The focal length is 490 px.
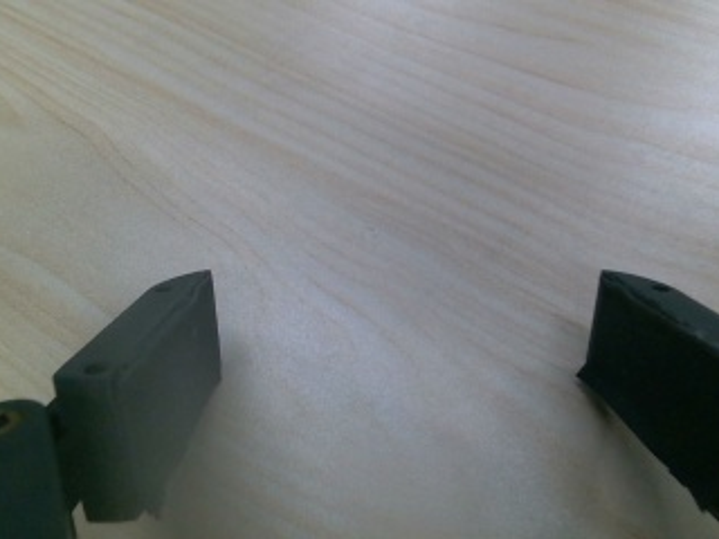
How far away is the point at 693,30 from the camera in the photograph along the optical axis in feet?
0.51

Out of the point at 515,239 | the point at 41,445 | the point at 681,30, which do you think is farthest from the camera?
the point at 681,30

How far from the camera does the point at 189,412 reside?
77 millimetres

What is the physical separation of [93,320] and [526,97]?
128 millimetres

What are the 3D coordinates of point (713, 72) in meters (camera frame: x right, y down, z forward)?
(0.107, -0.060, 0.146)

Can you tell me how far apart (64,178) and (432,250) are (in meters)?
0.10

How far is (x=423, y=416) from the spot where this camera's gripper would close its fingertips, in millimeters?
28

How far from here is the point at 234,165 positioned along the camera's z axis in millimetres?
130

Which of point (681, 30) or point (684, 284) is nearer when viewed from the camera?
point (684, 284)

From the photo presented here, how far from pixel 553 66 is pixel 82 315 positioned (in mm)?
147

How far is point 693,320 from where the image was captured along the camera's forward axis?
7.0cm

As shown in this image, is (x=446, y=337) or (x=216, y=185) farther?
(x=216, y=185)

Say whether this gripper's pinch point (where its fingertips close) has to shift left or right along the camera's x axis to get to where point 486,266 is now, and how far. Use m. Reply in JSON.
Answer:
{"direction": "right", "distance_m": 0.021}

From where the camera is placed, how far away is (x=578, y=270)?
11.4 centimetres

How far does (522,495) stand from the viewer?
91 mm

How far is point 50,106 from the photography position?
5.54 inches

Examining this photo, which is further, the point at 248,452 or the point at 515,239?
the point at 515,239

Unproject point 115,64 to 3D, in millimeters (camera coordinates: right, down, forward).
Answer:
(-75, -64, 150)

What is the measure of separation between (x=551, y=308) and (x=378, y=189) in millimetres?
51

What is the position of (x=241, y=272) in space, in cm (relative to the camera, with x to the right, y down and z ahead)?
(-2.7, 0.1, 11.4)

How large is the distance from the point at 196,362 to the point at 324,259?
0.144ft

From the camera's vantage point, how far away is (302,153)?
13.1 cm

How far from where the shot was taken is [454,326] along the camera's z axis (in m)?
0.11

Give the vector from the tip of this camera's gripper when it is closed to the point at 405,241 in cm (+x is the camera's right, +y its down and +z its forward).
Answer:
(0.2, -1.3, 0.5)

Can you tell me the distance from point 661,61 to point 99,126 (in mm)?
168

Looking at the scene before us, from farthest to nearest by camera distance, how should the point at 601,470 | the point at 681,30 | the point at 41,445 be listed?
the point at 681,30
the point at 601,470
the point at 41,445

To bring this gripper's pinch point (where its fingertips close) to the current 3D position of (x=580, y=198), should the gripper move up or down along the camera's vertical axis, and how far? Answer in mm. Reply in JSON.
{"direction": "up", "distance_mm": 24}
